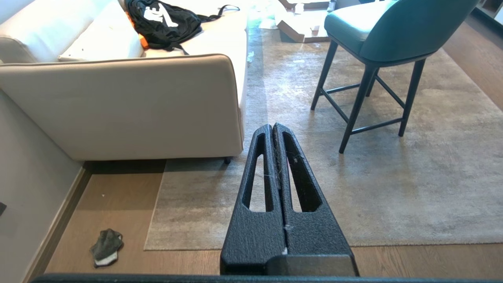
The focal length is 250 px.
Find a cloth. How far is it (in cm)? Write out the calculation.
Location: (105, 246)
Edges: (94, 244), (118, 254)
Span in the image = √((118 − 94)² + (254 − 244)²) = 26 px
Real span ≈ 11.3 cm
Distance = focal length × real span ÷ span in the image = 250 × 11.3 ÷ 26 = 108.7 cm
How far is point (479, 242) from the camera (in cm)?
106.7
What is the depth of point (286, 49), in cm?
204.5
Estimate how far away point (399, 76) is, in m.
1.771
